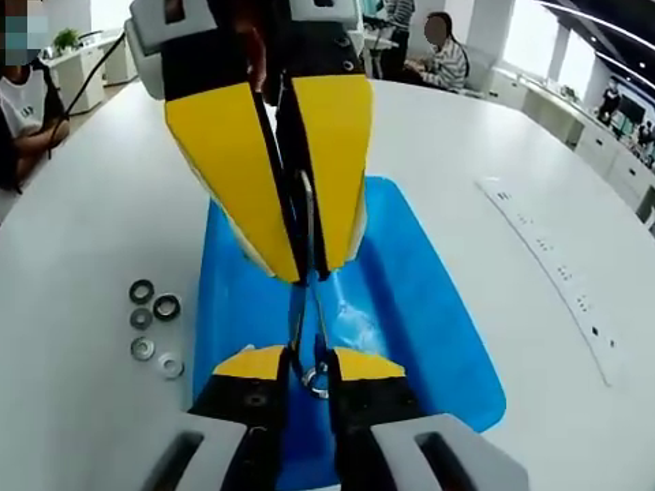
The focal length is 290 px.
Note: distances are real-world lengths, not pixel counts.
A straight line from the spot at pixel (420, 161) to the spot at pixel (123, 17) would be 472 cm long.
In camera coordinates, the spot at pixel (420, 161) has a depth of 34 cm.
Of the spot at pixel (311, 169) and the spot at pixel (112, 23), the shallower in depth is the spot at pixel (311, 169).
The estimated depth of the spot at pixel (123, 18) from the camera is 233 cm.
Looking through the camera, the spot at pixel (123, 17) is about 231 cm away.
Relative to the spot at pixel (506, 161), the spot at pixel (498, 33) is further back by 233 cm.
